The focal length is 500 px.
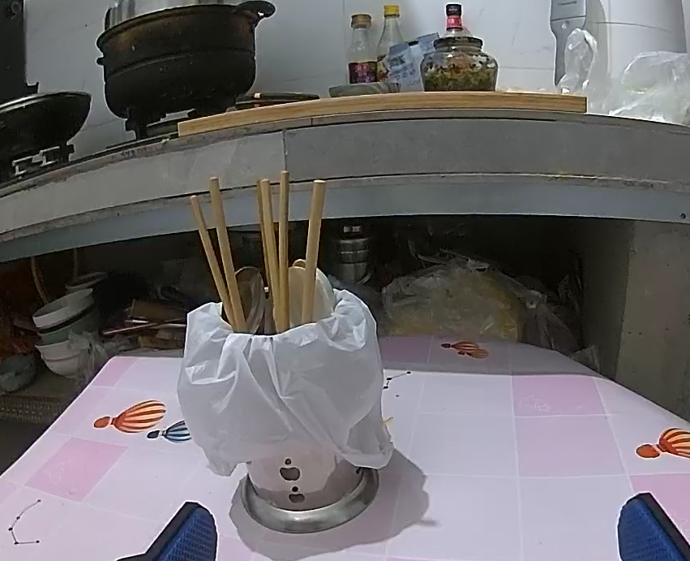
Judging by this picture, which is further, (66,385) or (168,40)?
(66,385)

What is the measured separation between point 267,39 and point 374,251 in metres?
0.550

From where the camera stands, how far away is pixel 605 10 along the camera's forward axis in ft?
2.080

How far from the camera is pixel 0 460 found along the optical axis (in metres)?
0.989

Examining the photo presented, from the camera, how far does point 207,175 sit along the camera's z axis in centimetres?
54.3

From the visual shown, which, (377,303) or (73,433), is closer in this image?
(73,433)

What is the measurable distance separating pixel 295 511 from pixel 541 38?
3.216 ft

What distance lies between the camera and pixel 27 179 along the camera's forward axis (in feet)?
2.011

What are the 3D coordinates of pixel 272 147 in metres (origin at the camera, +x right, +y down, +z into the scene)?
(-0.079, -0.143, 0.518)

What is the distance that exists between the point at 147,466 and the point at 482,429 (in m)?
0.341

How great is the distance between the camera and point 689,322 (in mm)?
507

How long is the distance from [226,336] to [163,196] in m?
0.311

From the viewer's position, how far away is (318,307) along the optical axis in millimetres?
346

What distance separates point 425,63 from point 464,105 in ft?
1.229

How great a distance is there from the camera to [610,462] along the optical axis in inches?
14.93

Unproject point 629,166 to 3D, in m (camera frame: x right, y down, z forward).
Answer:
(0.277, -0.125, 0.434)

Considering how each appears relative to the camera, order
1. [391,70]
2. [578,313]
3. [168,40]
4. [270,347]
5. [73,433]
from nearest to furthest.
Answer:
[270,347], [73,433], [168,40], [578,313], [391,70]

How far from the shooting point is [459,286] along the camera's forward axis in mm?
656

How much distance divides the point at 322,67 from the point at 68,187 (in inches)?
24.69

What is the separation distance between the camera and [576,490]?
355mm

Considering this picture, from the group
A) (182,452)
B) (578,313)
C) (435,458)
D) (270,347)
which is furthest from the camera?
(578,313)

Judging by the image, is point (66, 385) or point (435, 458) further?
point (66, 385)

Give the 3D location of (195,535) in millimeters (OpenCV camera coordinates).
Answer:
(-35, 54, 96)
